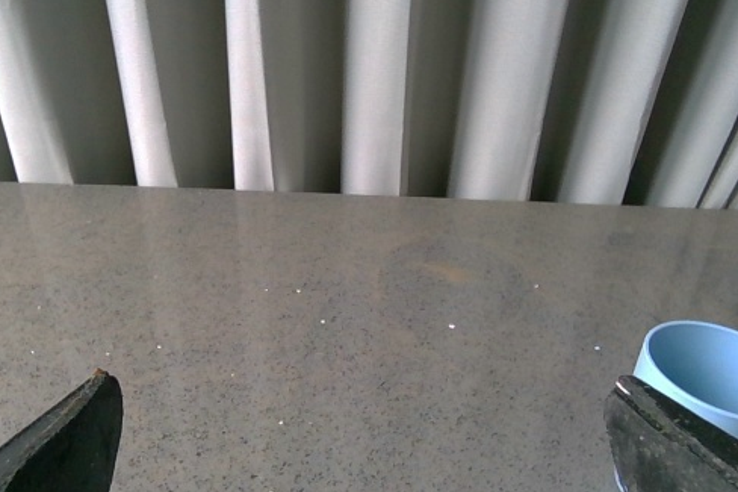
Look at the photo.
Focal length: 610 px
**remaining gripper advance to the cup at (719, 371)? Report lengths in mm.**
About 189 mm.

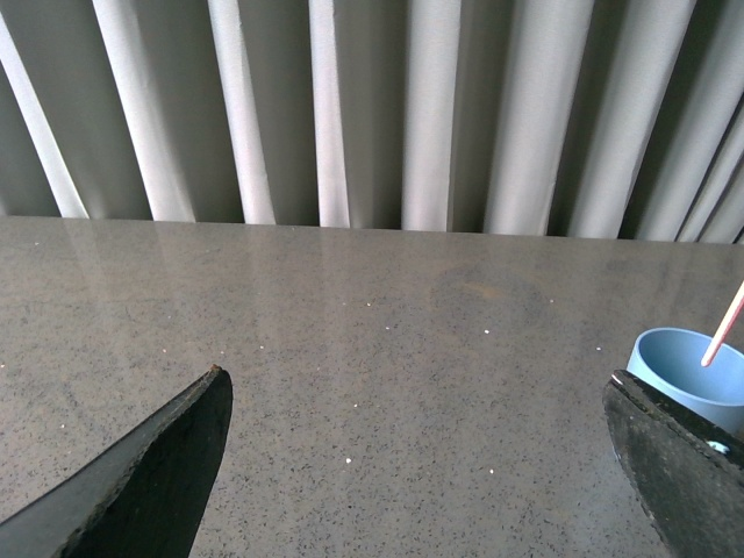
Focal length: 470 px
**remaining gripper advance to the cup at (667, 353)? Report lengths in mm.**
About 197 mm.

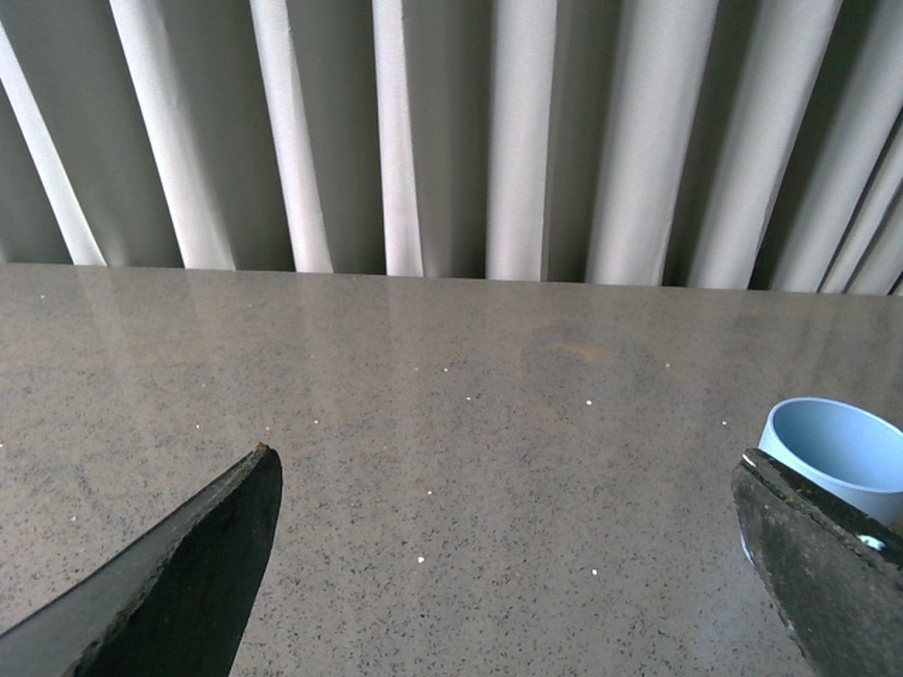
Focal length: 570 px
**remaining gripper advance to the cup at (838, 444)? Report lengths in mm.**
About 188 mm.

